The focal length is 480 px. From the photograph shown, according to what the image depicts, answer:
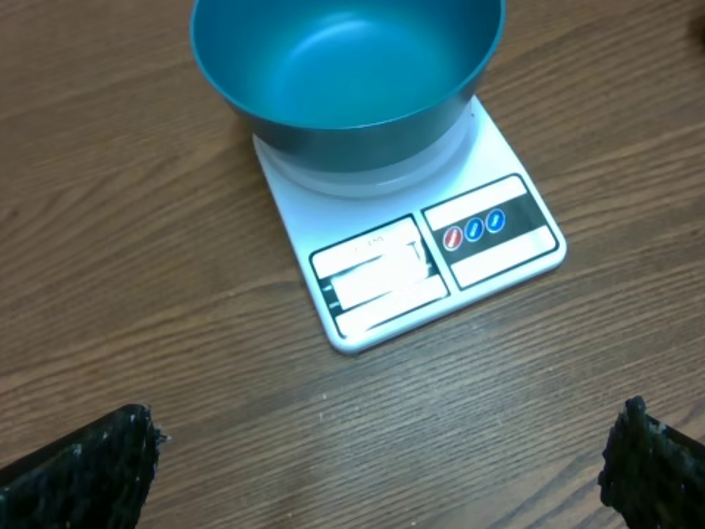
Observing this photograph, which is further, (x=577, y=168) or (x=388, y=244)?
(x=577, y=168)

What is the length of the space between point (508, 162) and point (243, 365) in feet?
0.672

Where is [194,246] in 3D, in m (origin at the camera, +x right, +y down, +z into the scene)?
(-0.103, -0.012, 0.323)

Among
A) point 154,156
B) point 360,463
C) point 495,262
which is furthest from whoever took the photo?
point 154,156

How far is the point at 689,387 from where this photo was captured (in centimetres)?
24.9

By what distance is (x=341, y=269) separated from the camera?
282 mm

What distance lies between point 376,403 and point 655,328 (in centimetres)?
16.8

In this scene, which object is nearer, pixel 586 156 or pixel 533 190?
pixel 533 190

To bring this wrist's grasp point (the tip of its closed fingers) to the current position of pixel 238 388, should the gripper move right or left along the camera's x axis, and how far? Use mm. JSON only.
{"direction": "left", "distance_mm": 71}

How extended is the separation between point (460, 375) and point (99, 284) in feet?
0.770

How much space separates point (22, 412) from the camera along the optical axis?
288mm

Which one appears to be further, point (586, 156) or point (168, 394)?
point (586, 156)

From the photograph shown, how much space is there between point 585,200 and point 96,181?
1.118 feet

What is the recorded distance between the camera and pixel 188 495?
0.258 meters

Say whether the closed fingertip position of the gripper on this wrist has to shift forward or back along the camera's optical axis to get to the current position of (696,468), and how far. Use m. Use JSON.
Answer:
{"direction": "back", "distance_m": 0.028}

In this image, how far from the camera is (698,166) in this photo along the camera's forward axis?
0.305 m

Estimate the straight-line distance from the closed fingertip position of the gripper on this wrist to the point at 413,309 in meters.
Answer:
0.179

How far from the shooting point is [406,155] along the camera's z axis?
0.259 metres

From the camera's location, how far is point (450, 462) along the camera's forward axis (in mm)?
249

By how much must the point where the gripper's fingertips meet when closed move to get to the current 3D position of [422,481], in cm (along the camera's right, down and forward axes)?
(3.0, 8.0, 15.2)

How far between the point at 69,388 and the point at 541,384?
0.273 metres

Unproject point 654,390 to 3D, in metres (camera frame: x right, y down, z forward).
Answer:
(0.168, 0.070, 0.251)

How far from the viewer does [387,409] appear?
10.41 inches

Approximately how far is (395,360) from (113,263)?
0.196m

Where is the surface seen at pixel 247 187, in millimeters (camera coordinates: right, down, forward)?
(-72, -53, 338)

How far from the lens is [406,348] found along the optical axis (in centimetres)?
27.7

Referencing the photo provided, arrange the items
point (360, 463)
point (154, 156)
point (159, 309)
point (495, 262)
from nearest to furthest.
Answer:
point (360, 463), point (495, 262), point (159, 309), point (154, 156)
